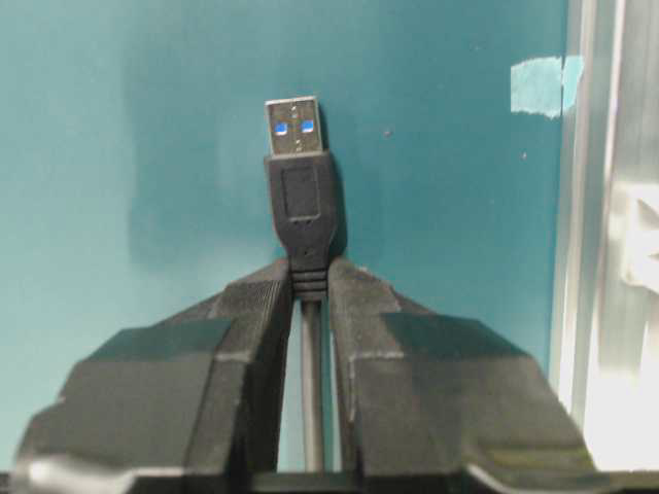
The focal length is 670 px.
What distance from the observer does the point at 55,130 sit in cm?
16.1

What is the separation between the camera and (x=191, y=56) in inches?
6.08

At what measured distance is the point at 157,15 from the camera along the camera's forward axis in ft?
0.497

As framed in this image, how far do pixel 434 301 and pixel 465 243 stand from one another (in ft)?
0.056

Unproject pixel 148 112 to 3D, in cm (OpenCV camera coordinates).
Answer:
(-4.2, -3.3, 15.9)

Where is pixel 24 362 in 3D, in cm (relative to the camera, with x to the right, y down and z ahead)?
(-8.1, 2.9, 18.1)

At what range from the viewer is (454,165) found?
16.2 cm

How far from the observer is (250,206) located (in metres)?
0.166

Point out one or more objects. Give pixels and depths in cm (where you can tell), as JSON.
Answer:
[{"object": "teal table", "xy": [155, 154], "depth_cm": 16.2}, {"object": "USB cable", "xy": [304, 220]}]

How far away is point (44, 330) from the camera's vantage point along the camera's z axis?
0.178 metres

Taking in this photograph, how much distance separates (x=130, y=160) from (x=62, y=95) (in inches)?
0.82

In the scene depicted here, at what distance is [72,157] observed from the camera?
0.534 feet

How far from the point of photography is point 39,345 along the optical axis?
17.9cm

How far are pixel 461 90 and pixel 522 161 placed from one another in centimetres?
2.3
